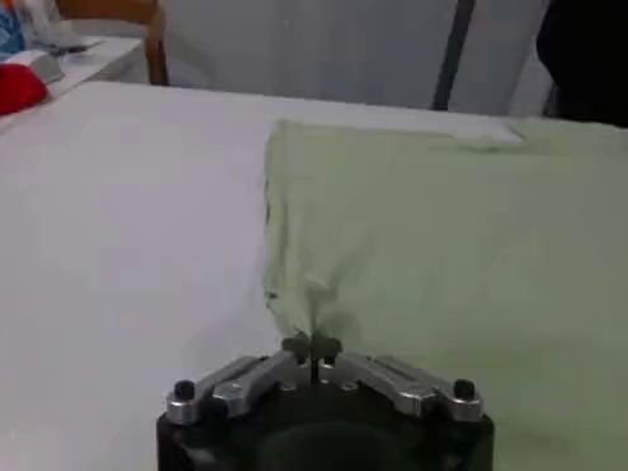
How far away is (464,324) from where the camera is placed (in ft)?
1.024

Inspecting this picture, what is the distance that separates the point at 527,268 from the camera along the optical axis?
1.218ft

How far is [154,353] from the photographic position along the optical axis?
0.872 feet

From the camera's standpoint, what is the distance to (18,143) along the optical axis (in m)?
0.476

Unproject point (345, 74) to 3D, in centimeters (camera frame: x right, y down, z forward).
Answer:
(13.5, -69.3, 184.2)

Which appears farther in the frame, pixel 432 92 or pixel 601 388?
pixel 432 92

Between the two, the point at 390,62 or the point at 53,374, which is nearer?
the point at 53,374

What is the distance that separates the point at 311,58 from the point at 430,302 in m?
1.688

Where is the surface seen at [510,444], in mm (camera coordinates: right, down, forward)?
(108, 115, 238)

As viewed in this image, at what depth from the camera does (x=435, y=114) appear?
654 millimetres

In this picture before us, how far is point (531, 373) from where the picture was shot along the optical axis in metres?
0.284

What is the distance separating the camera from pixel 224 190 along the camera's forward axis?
43.2cm

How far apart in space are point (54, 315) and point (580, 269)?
42.2cm

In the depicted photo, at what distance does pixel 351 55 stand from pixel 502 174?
4.787ft

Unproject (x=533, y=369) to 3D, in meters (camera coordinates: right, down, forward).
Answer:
(0.145, 0.089, 0.287)

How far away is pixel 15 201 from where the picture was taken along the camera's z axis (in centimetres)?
38.3

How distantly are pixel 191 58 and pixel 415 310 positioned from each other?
1.837 m

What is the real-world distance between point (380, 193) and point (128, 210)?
0.252 meters

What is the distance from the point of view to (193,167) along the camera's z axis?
0.466 meters

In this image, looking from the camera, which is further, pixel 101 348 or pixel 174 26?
pixel 174 26

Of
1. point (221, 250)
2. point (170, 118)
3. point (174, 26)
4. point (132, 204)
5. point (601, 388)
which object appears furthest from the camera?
point (174, 26)

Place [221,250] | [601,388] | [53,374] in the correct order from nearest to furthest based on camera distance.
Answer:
[53,374], [601,388], [221,250]

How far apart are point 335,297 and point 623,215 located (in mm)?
339
